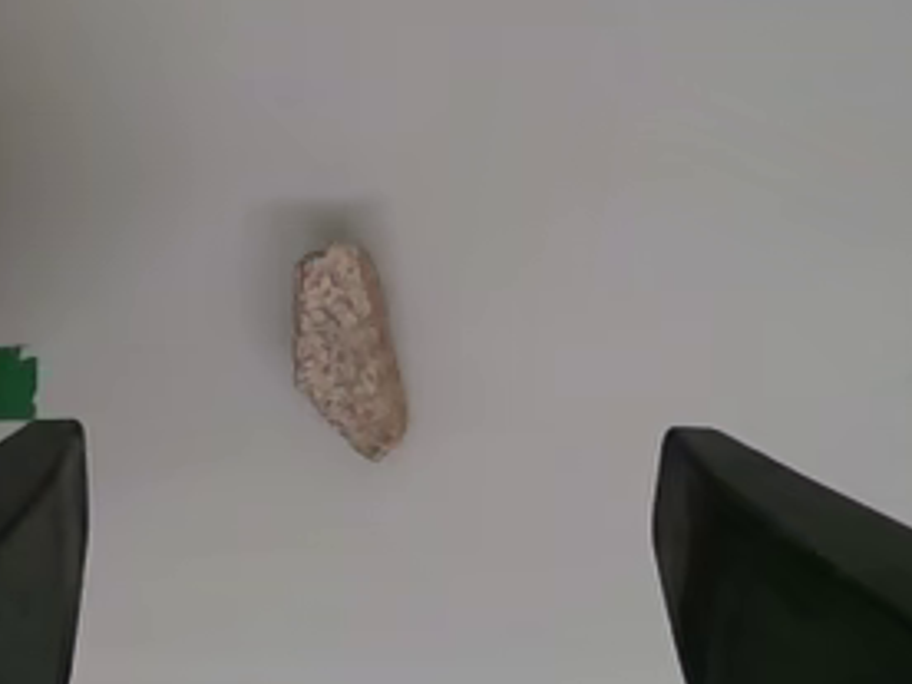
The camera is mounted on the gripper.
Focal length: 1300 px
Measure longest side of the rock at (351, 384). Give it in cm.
Probably 6.6 centimeters.
